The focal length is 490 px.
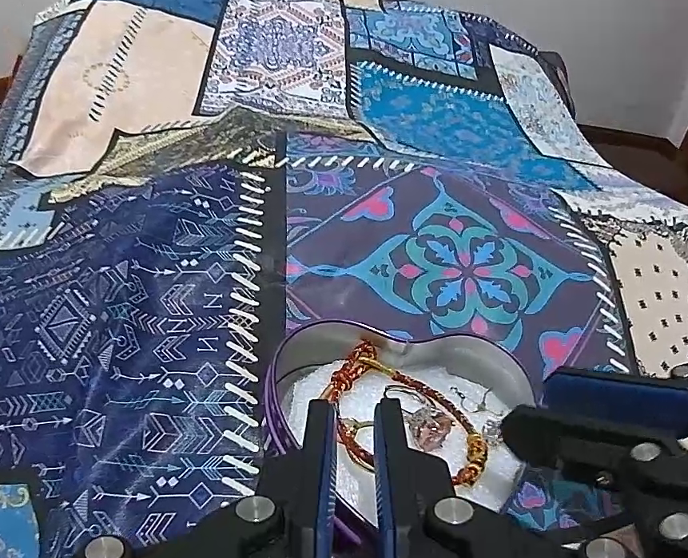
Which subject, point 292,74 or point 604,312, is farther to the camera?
point 292,74

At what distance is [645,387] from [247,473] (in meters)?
0.135

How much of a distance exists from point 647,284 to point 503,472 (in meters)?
0.201

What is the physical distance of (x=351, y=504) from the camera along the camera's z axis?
0.427ft

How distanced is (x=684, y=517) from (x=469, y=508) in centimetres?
4.7

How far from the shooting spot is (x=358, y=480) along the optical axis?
13.6 cm

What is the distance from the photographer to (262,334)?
0.679 ft

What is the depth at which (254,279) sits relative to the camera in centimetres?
22.4

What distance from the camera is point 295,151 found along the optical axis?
304mm

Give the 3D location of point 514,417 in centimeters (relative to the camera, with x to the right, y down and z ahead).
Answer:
(4.9, 4.0, 13.2)

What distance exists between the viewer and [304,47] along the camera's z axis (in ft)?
1.849

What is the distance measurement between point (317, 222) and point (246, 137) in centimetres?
10.3

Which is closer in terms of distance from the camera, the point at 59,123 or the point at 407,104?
the point at 59,123

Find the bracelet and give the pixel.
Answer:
[356, 385]

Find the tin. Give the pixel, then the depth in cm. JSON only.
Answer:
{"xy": [484, 365], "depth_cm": 18.5}

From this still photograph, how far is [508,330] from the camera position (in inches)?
8.98

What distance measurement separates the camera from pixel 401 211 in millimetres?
264

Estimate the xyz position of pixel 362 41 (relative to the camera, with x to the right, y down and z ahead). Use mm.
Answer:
(22, -310, 590)

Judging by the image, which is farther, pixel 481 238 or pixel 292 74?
pixel 292 74
